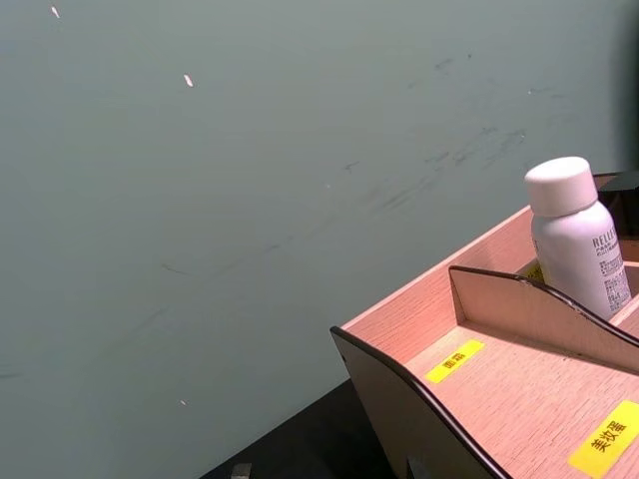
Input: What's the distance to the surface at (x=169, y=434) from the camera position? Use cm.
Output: 41.2 centimeters or so.
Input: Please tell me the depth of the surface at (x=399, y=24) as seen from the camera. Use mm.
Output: It's roughly 422 millimeters from the lens.
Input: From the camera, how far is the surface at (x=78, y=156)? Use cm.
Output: About 35.0 centimeters from the camera.
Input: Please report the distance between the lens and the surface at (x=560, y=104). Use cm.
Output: The camera is 50.4 centimeters from the surface at (x=560, y=104).
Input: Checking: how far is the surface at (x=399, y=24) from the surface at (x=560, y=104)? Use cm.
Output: Roughly 24.6 centimeters in a straight line.
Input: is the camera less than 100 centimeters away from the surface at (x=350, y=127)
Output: yes
